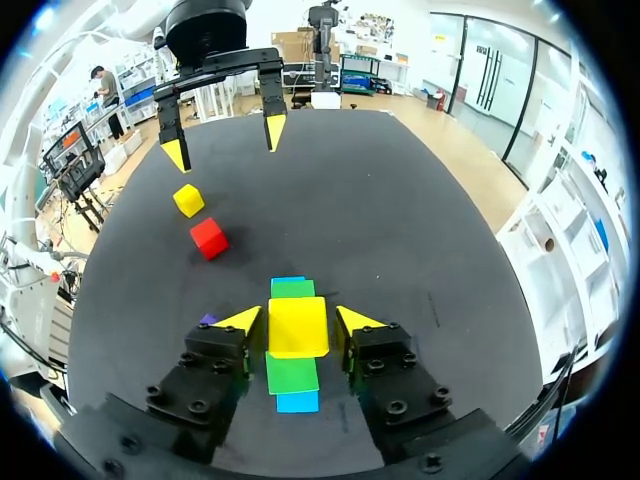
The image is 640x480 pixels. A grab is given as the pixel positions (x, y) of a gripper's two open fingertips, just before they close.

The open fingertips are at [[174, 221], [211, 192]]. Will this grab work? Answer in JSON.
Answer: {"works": true}

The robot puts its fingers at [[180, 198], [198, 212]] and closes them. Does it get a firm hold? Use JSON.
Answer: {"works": true}

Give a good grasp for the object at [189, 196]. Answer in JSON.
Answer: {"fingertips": [[171, 218], [208, 191]]}

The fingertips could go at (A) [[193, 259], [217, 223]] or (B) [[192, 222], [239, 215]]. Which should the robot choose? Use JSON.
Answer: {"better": "A", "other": "misses"}

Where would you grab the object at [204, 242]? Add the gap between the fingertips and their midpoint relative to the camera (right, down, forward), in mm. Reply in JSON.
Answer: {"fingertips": [[193, 255], [230, 231]], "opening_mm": 53, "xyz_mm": [-110, 12, 229]}

